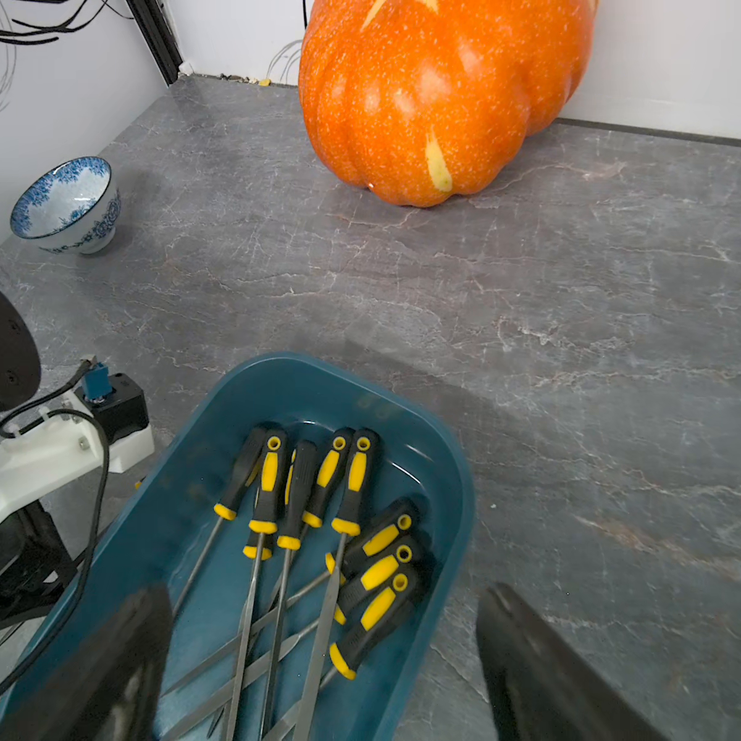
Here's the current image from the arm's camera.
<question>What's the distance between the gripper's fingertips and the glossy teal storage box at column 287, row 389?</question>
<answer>~7.6 inches</answer>
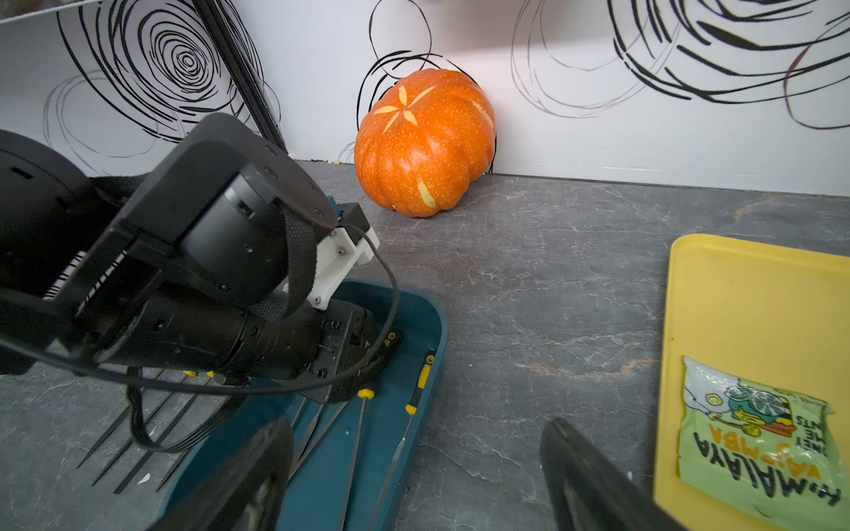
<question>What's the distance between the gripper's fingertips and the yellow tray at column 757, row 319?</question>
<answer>~14.5 inches</answer>
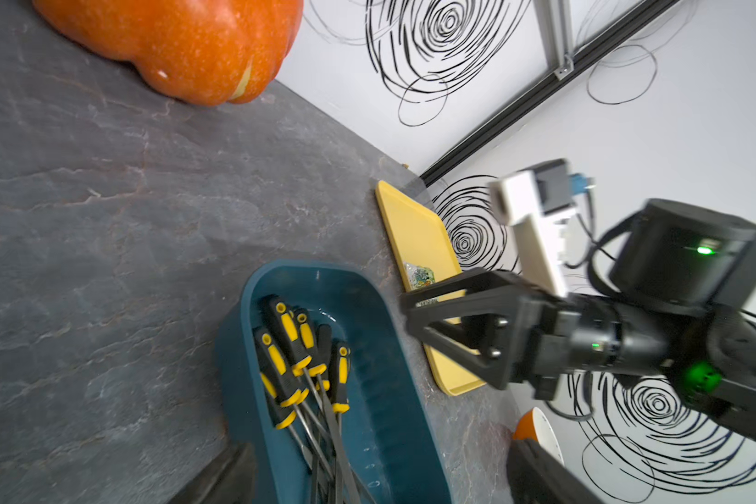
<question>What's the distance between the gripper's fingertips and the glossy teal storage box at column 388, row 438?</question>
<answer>~9.1 inches</answer>
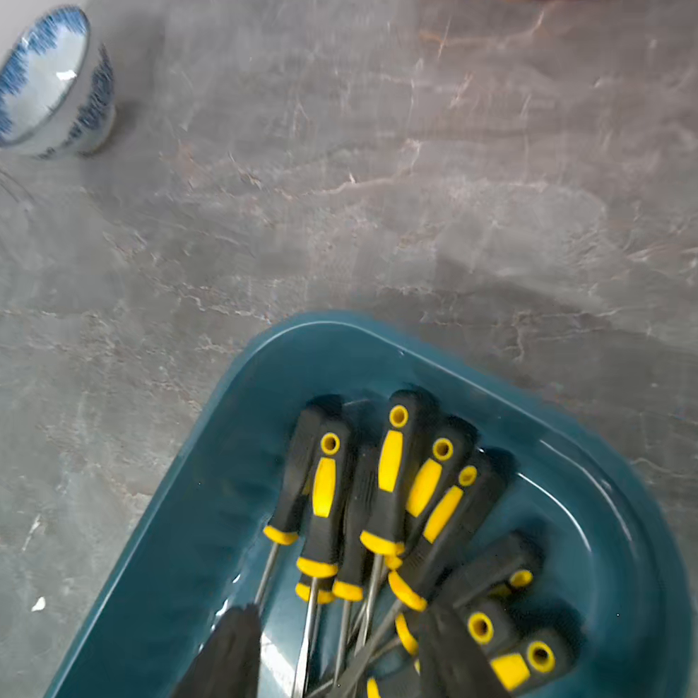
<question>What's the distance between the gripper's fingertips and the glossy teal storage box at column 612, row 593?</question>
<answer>~4.7 inches</answer>
